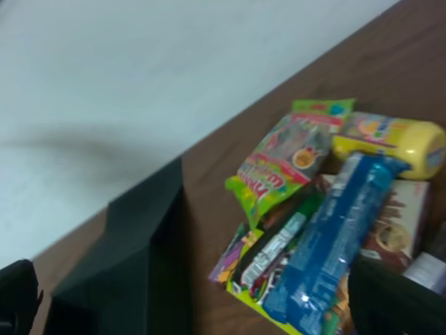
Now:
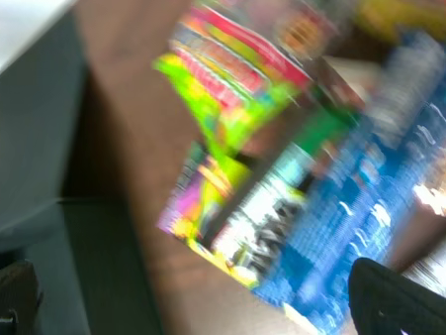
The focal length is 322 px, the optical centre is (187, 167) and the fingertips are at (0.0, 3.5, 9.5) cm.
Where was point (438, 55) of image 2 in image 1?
[364, 159]
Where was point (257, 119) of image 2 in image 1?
[277, 201]
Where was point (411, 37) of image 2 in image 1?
[353, 153]
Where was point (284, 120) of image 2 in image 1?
[293, 202]
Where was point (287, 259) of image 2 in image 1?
[286, 274]
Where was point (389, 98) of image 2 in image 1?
[339, 177]
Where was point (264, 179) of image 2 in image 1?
[279, 233]
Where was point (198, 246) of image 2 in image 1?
[232, 285]
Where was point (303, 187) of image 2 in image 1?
[299, 234]
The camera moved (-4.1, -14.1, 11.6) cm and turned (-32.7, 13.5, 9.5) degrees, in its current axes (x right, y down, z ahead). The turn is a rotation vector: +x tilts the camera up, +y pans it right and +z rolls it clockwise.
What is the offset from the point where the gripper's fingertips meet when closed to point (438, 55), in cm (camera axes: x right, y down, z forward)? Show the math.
Match in image 1: (364, 159)
Lens distortion: small
Without the rotation = (364, 159) rotated by (32.7, -13.5, -9.5) degrees = (280, -68)
Parallax in x = 280 − 438 = -158 px
Pixels from centre = 280 − 187 = 93 px
Depth = (focal length × move right − pixels from centre × move ahead) ÷ parallax = (322 × (-4.1) − 93 × 11.6) ÷ (-158) = (-1320.2 − 1078.8) ÷ (-158) = -2399 ÷ (-158) = 15.2 cm
Right of the camera ≈ 12.0 cm
Down from the camera ≈ -5.3 cm
Offset = (right, down, depth) − fingertips = (12.0, -5.3, 15.2) − (0.0, 3.5, 9.5) = (12.0, -8.8, 5.7) cm
Between the fingers? no
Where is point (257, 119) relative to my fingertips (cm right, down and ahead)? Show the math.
Match in image 1: (277, 201)
Lens distortion: small
Without the rotation = (277, 201) rotated by (32.7, -13.5, -9.5) degrees = (191, -3)
Parallax in y = -3 − 119 = -122 px
Pixels from centre = -3 − 167 = -170 px
Depth = (focal length × move down − pixels from centre × move ahead) ÷ parallax = (322 × (-14.1) − (-170) × 11.6) ÷ (-122) = (-4540.2 − (-1972)) ÷ (-122) = -2568.2 ÷ (-122) = 21.1 cm
Right of the camera = (x − centre x) × depth ÷ focal length = (257 − 187) × 21.1 ÷ 322 = 4.6 cm
Down from the camera = (y − centre y) × depth ÷ focal length = (119 − 167) × 21.1 ÷ 322 = -3.1 cm
Offset = (right, down, depth) − fingertips = (4.6, -3.1, 21.1) − (0.0, 3.5, 9.5) = (4.6, -6.6, 11.6) cm
Between the fingers? no
